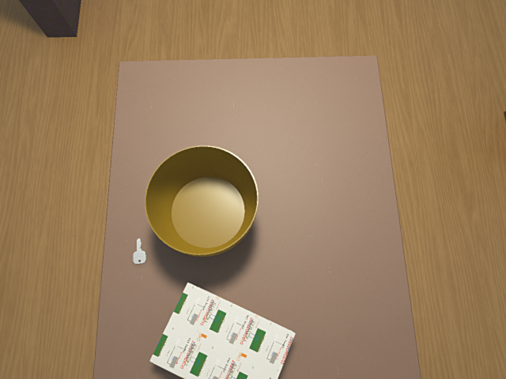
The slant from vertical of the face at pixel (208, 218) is 90 degrees.
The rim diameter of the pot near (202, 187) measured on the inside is 17.1 cm.
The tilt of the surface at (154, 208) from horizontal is 81 degrees.
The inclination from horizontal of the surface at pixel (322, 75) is 0 degrees.
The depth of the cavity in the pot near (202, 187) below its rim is 9.0 cm.
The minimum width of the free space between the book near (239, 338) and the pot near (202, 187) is 4.5 cm.
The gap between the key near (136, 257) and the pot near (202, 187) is 5.5 cm.
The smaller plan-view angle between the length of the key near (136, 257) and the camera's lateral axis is 84 degrees.
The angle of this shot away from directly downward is 17 degrees.
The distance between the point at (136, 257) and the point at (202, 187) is 16.6 cm.
